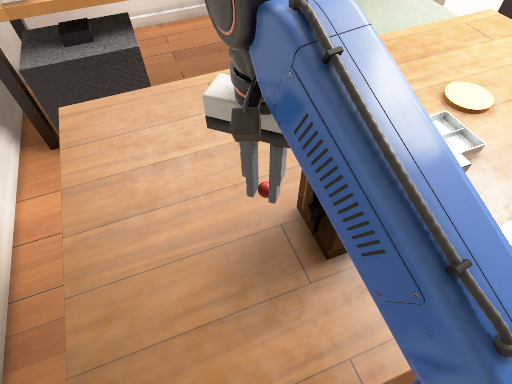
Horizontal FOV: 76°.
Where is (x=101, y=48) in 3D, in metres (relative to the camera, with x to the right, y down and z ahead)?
(-0.746, -0.693, 1.593)

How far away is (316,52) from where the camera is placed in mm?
214

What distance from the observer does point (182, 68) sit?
241.0 centimetres

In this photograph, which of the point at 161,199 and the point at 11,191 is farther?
the point at 11,191

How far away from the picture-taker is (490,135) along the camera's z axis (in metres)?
0.86

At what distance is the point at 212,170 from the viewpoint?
31.61 inches

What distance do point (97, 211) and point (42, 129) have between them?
1.39 metres

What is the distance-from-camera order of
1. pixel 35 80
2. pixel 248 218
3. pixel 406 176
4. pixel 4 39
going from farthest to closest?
pixel 4 39, pixel 35 80, pixel 248 218, pixel 406 176

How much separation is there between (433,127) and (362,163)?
5.9 cm

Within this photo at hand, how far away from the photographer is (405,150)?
0.21 m

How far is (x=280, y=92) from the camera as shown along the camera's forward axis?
0.825ft

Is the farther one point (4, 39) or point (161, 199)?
point (4, 39)

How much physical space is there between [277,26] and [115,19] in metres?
1.92

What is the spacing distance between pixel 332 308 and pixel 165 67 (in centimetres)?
229.0

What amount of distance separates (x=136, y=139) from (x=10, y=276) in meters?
1.06

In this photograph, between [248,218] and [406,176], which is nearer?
[406,176]

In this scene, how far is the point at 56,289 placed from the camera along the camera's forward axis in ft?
4.58

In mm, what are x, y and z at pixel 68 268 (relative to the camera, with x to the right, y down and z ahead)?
(-370, 151, 650)

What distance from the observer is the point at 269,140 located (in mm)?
374

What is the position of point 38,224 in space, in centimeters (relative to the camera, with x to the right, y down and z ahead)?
(-105.3, 15.7, 159.7)

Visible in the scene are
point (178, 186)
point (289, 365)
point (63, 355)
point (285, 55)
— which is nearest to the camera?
point (285, 55)

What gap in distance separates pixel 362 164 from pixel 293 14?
110 millimetres

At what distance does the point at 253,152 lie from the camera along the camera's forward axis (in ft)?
1.39
